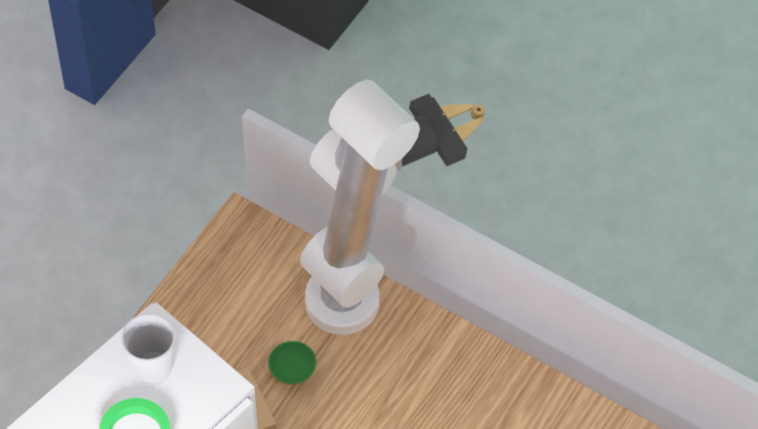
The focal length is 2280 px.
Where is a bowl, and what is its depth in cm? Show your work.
Location: (291, 362)
Endpoints: (268, 362), (315, 362)
Span in the image = 315 − 268 = 47 px
Physical span ≈ 8.0 cm
Distance = focal length × physical span / span in the image = 2280 × 8.0 / 47 = 388.1 cm
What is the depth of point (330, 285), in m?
3.760
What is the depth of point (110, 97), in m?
5.227
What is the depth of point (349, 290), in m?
3.751
